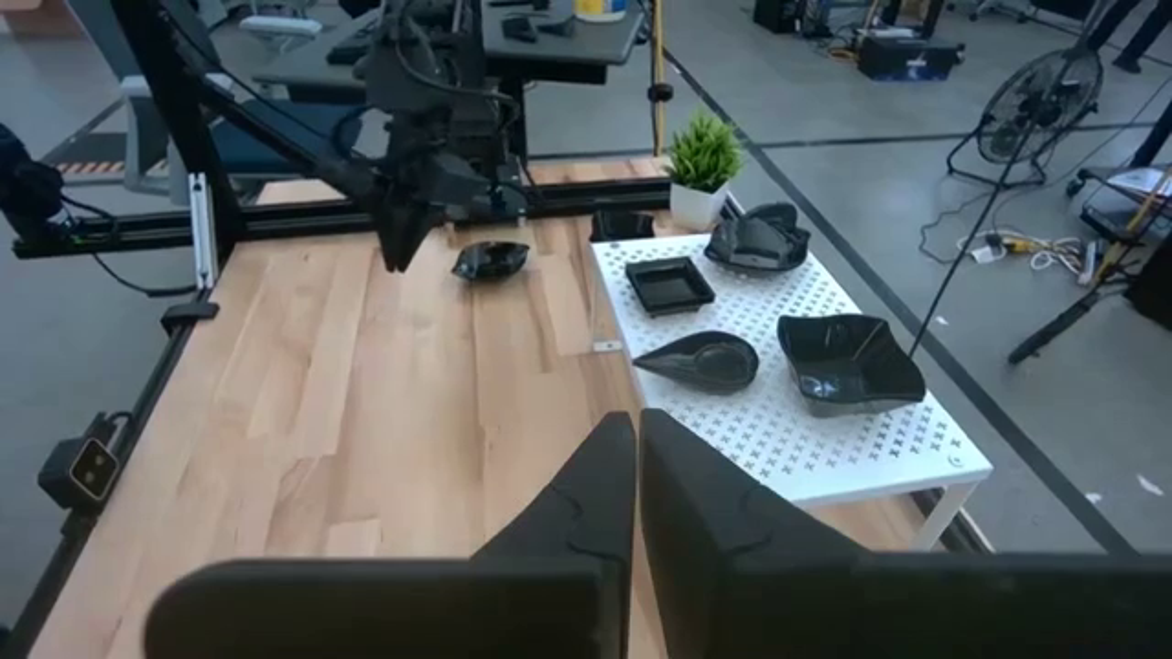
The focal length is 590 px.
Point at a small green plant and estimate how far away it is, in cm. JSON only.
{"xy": [705, 147], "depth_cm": 81.1}
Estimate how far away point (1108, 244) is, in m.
2.496
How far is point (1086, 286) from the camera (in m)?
2.272
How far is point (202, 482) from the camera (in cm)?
54.3
